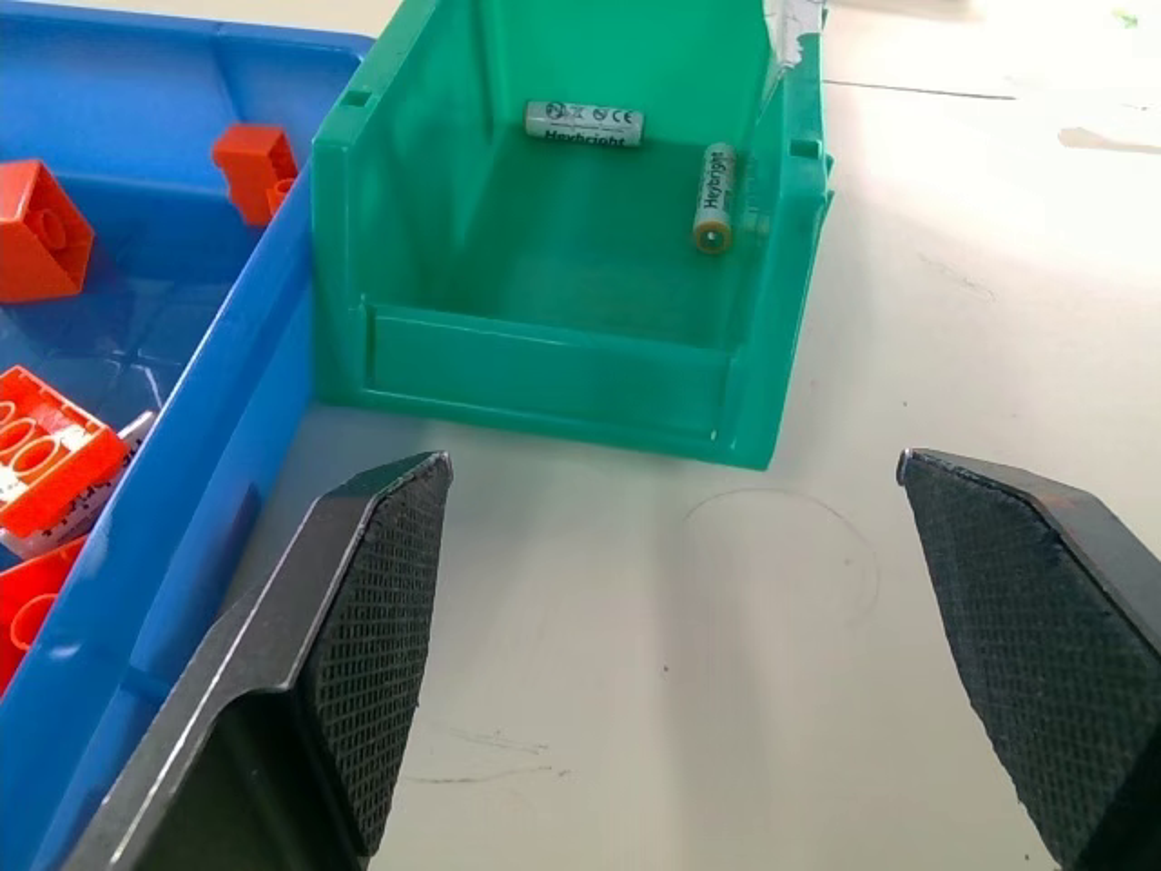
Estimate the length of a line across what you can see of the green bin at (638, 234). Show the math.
Real size ≈ 12.8 cm
Edge pixels: (314, 234), (820, 234)
Apparent size = 820 - 314 = 506 px
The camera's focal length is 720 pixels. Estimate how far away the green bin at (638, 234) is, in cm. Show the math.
Distance = focal length · real size / apparent size = 720 · 12.8 / 506 = 18.2 cm
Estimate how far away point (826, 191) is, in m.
0.173
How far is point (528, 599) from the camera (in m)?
0.179
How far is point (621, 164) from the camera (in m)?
0.286
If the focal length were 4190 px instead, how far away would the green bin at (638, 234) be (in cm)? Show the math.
Distance = focal length · real size / apparent size = 4190 · 12.8 / 506 = 106.0 cm
